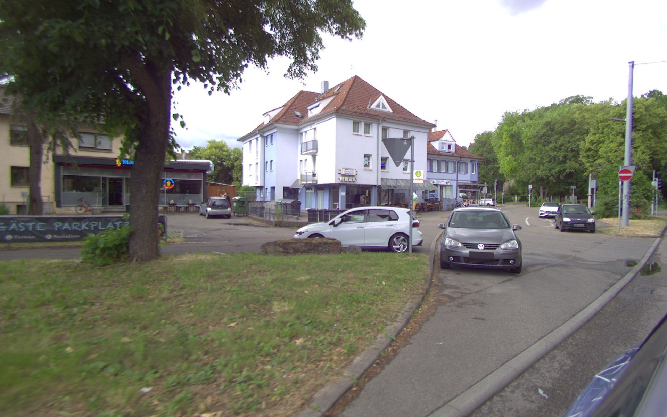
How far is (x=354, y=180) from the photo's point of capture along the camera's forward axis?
101ft

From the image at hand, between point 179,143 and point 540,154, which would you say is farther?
point 540,154

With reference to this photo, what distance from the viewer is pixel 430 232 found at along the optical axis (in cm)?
1708

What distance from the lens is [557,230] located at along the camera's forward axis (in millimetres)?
18494

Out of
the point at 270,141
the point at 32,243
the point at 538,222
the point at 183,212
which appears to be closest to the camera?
the point at 32,243

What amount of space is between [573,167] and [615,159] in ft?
93.1

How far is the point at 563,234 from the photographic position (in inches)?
648

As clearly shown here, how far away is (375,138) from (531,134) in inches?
2276

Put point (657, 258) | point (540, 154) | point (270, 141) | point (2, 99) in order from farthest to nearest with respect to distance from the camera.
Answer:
point (540, 154) > point (270, 141) > point (657, 258) > point (2, 99)

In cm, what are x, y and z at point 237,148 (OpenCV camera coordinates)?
(-1351, -799, 5087)

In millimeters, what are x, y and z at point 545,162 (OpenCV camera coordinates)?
(37726, -7033, 60220)

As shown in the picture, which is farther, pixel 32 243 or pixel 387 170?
pixel 387 170

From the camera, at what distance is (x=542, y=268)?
26.7ft

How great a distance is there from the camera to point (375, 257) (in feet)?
26.3

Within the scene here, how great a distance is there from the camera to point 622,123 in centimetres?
3193

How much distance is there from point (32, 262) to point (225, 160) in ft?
146

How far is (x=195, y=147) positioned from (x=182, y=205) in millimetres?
25537

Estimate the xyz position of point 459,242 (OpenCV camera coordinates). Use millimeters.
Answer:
(2984, 819, 7868)

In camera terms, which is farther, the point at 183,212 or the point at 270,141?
the point at 270,141

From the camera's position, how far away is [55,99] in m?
7.47

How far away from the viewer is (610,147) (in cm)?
3199

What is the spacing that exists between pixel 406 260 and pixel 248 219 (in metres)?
17.6

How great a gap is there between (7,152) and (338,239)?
26.7 m
